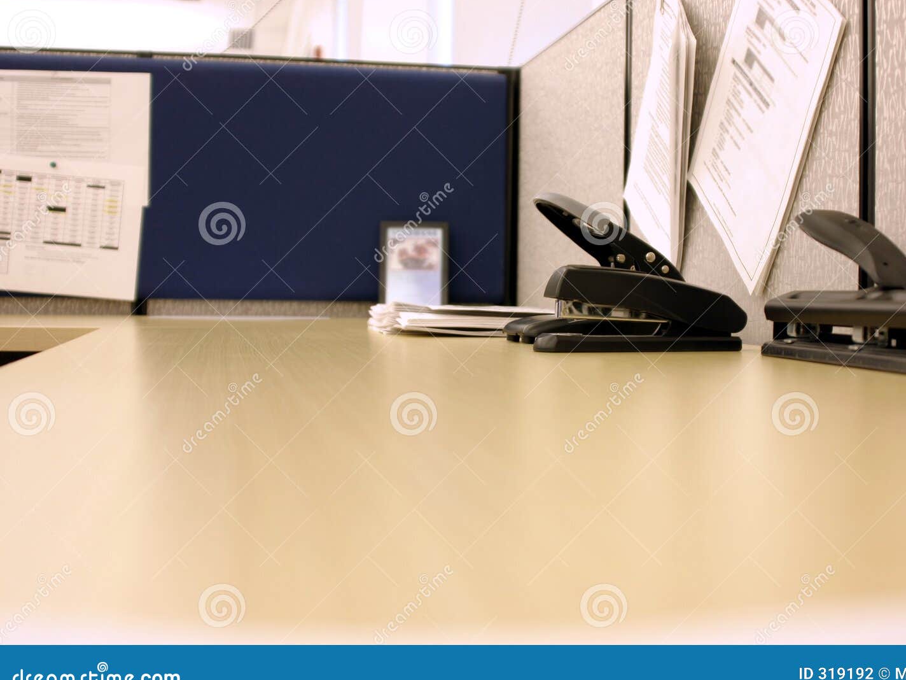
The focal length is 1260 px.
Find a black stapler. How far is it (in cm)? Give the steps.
Position in the image: (623, 295)
Edges: (556, 270), (741, 340)
Size in the image = sqrt((741 - 556)^2 + (340 - 270)^2) = 198 px
Physical size ≈ 16.4 cm
Depth = focal length * physical size / size in the image = 1260 * 16.4 / 198 = 104.4 cm
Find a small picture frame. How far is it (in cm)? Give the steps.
Position in the image: (413, 262)
Edges: (412, 221), (415, 303)
Size in the image = sqrt((415 - 412)^2 + (303 - 221)^2) = 82 px
Physical size ≈ 11.1 cm
Depth = focal length * physical size / size in the image = 1260 * 11.1 / 82 = 170.6 cm
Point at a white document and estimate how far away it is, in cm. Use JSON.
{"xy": [664, 132], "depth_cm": 127.8}
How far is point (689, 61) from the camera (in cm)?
123.2
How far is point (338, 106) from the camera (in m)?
1.699
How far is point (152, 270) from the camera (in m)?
1.652
